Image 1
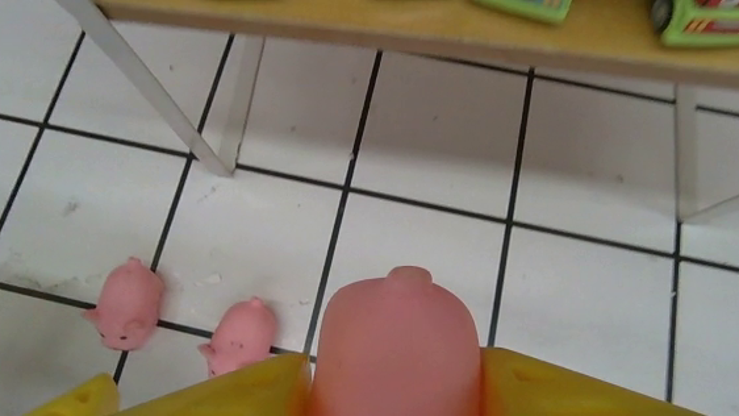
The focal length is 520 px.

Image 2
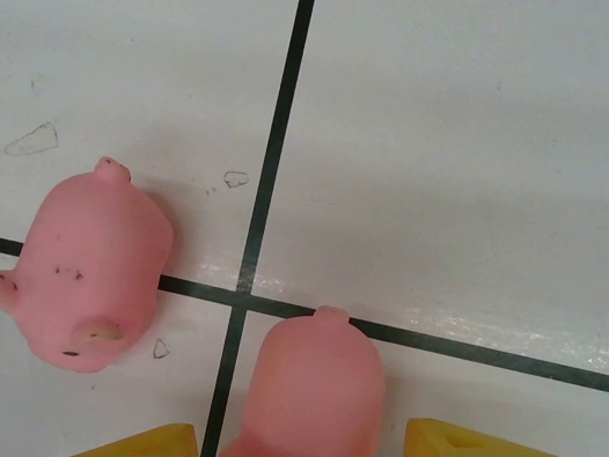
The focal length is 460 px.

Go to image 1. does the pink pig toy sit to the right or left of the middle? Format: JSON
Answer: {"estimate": "left"}
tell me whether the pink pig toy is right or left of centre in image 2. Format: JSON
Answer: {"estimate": "left"}
